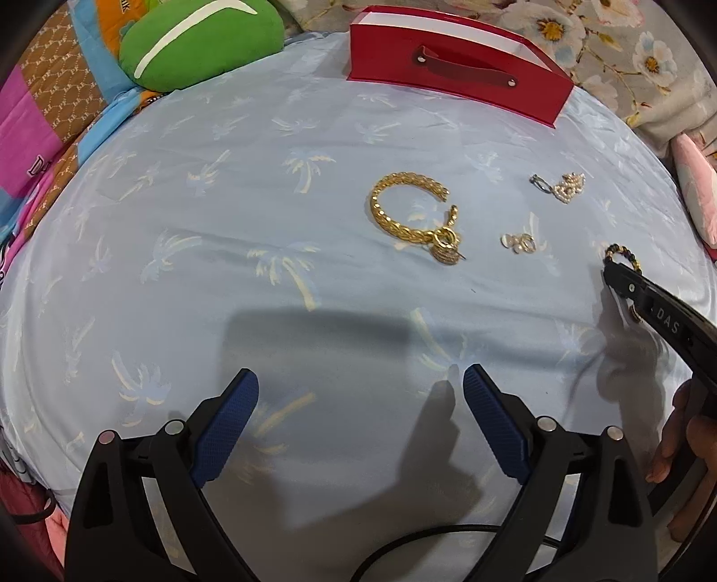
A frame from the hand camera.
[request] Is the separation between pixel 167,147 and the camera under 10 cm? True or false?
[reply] False
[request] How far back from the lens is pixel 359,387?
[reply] I'd say 12.1 cm.
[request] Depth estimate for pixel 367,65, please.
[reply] Somewhere near 28.2 cm.
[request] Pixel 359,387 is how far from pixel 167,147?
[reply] That's roughly 31.2 cm.
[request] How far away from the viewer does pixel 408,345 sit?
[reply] 13.1 cm, roughly.
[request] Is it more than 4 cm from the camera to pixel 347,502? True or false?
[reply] True
